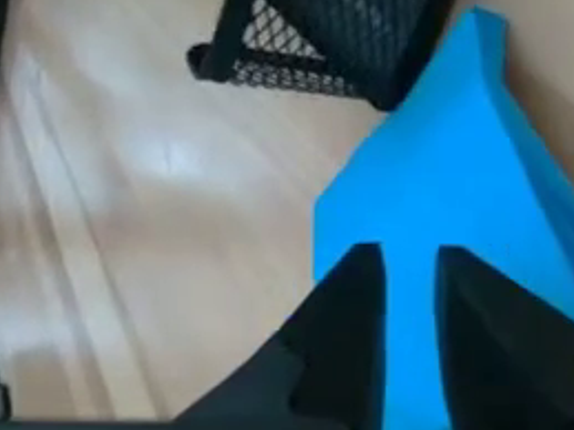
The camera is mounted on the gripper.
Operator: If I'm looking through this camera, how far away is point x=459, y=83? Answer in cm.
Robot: That's 14.3cm.
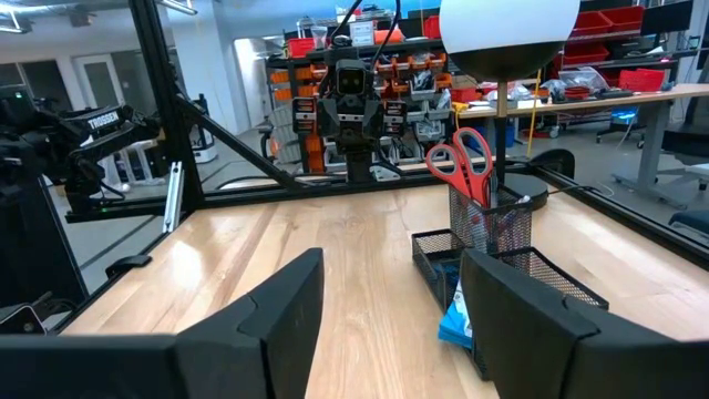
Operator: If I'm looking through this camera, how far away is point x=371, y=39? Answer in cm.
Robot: That's 217.1cm.
